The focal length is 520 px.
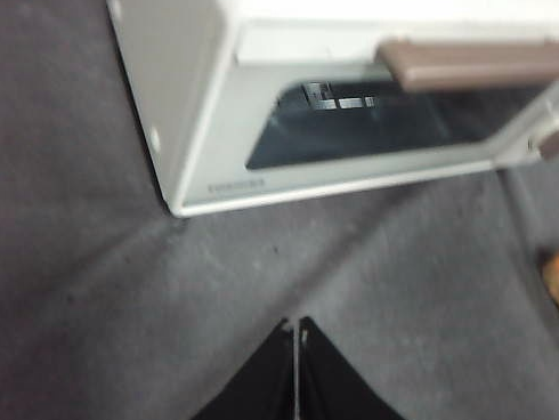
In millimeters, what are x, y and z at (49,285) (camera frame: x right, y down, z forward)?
(-145, 48, 334)

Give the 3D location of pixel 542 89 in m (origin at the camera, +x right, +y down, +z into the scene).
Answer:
(0.198, -0.091, 0.386)

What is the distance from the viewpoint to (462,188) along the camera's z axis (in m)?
0.498

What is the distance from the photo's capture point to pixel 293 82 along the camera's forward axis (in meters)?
0.264

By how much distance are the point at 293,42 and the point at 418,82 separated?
0.063 m

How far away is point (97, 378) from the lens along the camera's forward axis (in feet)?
1.034

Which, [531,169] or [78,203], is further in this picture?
[531,169]

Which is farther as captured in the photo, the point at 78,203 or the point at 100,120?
the point at 100,120

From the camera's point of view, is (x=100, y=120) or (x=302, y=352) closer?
(x=302, y=352)

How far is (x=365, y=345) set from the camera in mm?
380

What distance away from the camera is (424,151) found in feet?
1.384

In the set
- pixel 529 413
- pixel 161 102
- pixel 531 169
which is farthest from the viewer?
pixel 531 169

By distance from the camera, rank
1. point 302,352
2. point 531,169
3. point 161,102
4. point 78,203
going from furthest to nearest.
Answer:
point 531,169, point 78,203, point 161,102, point 302,352

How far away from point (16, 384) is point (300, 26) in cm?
25.1

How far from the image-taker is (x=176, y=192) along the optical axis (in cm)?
33.3

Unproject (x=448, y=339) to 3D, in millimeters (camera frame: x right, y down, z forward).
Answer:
(134, 102, 405)

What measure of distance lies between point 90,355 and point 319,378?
0.269 m

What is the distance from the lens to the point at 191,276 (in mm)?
367

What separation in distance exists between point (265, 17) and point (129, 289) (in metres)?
0.210

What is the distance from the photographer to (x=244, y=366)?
9.4 cm

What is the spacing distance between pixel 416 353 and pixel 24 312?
0.890 ft

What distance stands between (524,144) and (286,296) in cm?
26.5

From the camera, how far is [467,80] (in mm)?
261
